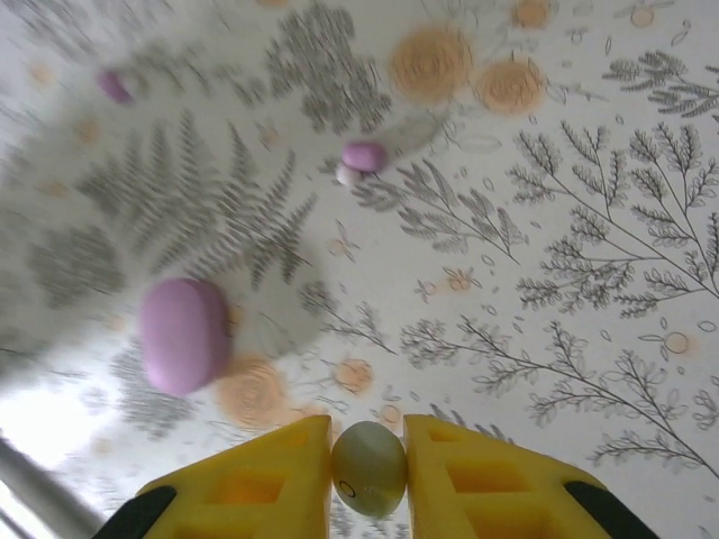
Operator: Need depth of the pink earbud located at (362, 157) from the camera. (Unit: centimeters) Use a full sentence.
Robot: The camera's distance to the pink earbud located at (362, 157) comes out to 21.4 centimetres.
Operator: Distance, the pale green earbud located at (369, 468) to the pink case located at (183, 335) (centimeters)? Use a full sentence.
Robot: As the crow flies, the pale green earbud located at (369, 468) to the pink case located at (183, 335) is 15.9 centimetres.
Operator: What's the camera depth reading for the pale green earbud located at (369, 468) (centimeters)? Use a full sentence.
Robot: Along the camera's viewing axis, the pale green earbud located at (369, 468) is 8.3 centimetres out.
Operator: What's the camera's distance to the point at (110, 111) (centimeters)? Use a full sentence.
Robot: The point at (110, 111) has a depth from the camera of 27.0 centimetres.
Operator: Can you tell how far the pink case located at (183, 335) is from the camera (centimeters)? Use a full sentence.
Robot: From the look of it, the pink case located at (183, 335) is 21.5 centimetres from the camera.
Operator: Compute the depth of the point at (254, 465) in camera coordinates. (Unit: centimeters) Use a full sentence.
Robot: Seen from the camera, the point at (254, 465) lies at a depth of 7.1 centimetres.
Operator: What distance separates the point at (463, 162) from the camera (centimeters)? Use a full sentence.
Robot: The z-distance from the camera to the point at (463, 162) is 21.5 centimetres.
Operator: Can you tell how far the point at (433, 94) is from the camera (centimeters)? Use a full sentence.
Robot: The distance between the lens and the point at (433, 94) is 22.1 centimetres.
